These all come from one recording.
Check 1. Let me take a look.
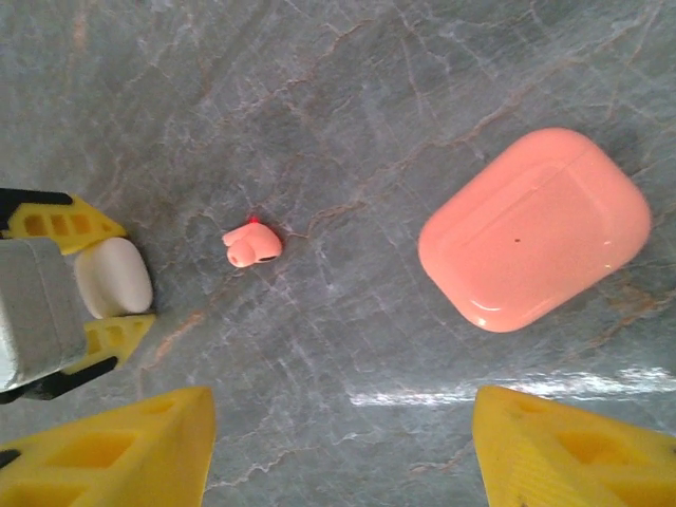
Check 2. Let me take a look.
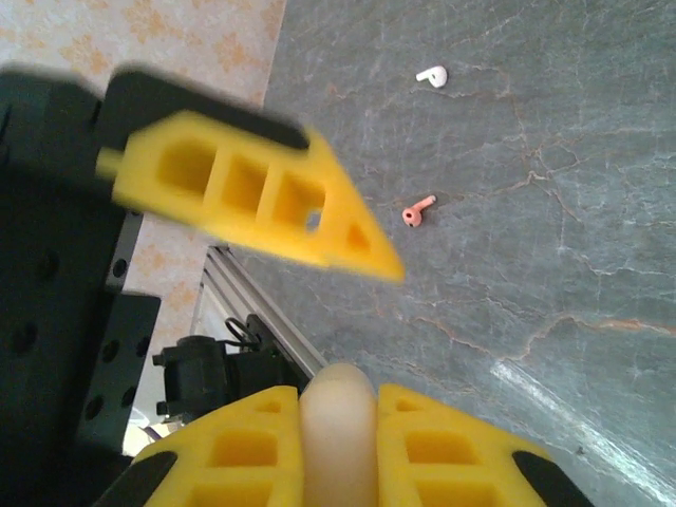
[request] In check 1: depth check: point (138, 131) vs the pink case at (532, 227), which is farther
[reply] point (138, 131)
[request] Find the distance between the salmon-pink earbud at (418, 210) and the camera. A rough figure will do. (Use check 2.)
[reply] 344 millimeters
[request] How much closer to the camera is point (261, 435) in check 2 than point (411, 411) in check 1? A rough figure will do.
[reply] 93 millimeters
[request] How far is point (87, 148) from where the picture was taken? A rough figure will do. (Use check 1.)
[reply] 237 millimeters
